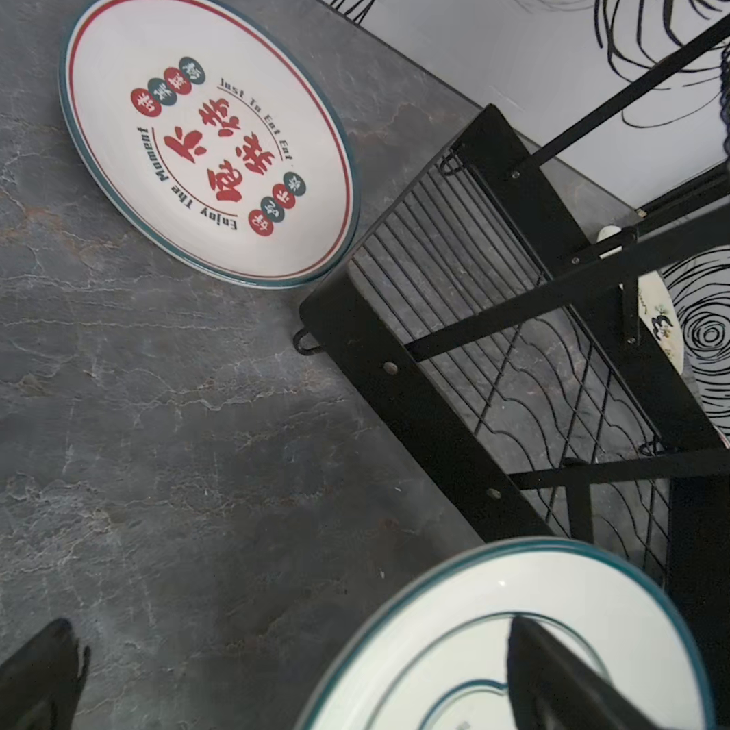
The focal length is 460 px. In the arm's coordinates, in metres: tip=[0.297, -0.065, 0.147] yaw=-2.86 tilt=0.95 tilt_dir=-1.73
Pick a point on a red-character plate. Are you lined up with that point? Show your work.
Red-character plate: at (205, 137)
Going straight down, the gripper lands at: (127, 600)
Error right in the image ≈ 0.016 m
Error up in the image ≈ 0.258 m
Image right, in the arm's axes = (cos(yaw), sin(yaw)) = (cos(-2.86), sin(-2.86)) = (-0.961, -0.278)
Image up, in the arm's axes = (-sin(yaw), cos(yaw)) = (0.278, -0.961)
Move = error right × image right + error up × image up = 0.016 × (-0.961, -0.278) + 0.258 × (0.278, -0.961) = (0.056, -0.252) m
Goal = tip + move = (0.297, -0.065) + (0.056, -0.252) = (0.353, -0.317) m
Distance to move = √(0.056² + (-0.252)²) = 0.258 m
Lined up (within 0.02 m)? 0.258 ≥ 0.02, so no
